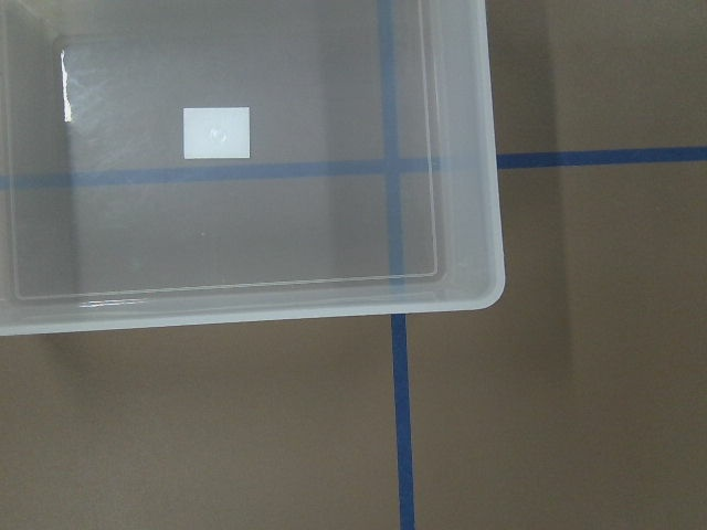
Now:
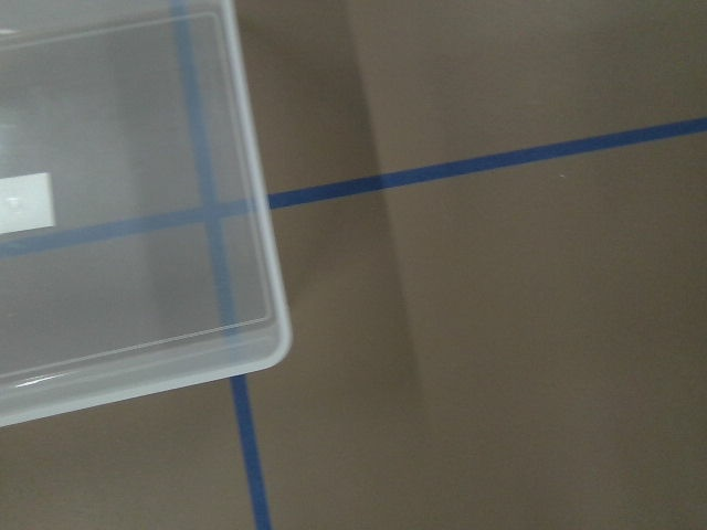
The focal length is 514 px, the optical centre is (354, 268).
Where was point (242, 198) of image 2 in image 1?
[423, 156]
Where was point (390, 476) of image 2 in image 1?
[530, 441]
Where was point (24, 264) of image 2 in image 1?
[218, 192]
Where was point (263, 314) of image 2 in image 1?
[430, 269]
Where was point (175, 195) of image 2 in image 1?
[361, 146]
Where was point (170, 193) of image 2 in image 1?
[357, 143]
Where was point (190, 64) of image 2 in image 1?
[391, 23]
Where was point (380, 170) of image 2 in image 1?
[557, 148]
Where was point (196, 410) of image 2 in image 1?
[356, 350]
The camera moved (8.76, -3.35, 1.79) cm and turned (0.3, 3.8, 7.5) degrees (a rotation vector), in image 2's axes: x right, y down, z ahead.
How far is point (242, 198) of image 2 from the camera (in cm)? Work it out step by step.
In image 1: (423, 156)
Lens distortion: small
Corrected for the turn = (423, 156) rotated by (-0.3, -3.8, -7.5) degrees = (374, 154)
Disparity in x = 374 - 242 = 132 px
Pixels from centre = 374 - 354 = 20 px
Depth = (focal length × move right - pixels from centre × move ahead) / disparity = (514 × 8.76 - 20 × 1.79) / 132 = (4502.64 - 35.8) / 132 = 4466.84 / 132 = 33.8 cm
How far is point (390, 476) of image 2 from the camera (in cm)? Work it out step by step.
In image 1: (530, 441)
Lens distortion: small
Corrected for the turn = (530, 441) rotated by (-0.3, -3.8, -7.5) degrees = (514, 418)
Disparity in x = 514 - 390 = 124 px
Pixels from centre = 514 - 354 = 160 px
Depth = (focal length × move right - pixels from centre × move ahead) / disparity = (514 × 8.76 - 160 × 1.79) / 124 = (4502.64 - 286.4) / 124 = 4216.24 / 124 = 34.0 cm
